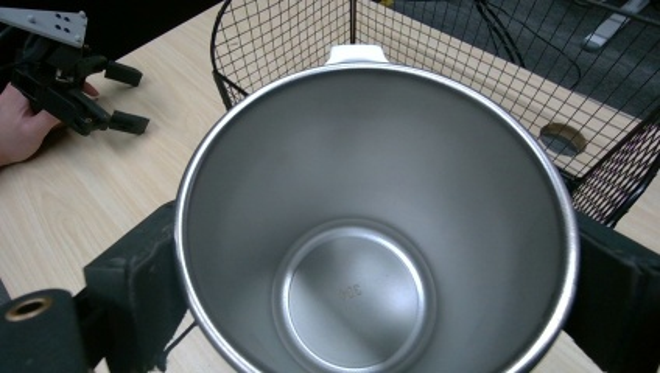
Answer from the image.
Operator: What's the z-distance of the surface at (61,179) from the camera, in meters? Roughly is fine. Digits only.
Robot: 0.39
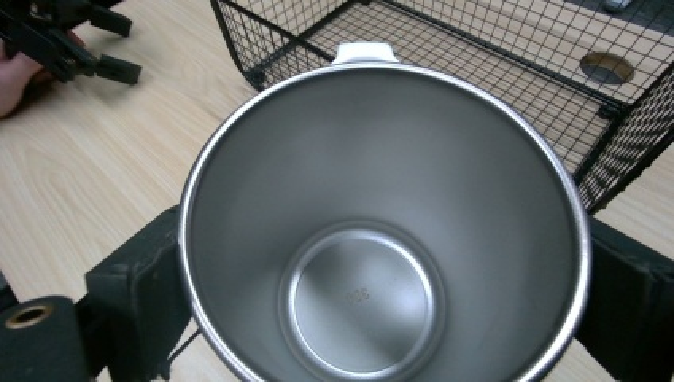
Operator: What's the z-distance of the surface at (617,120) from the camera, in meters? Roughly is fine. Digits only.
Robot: 0.31
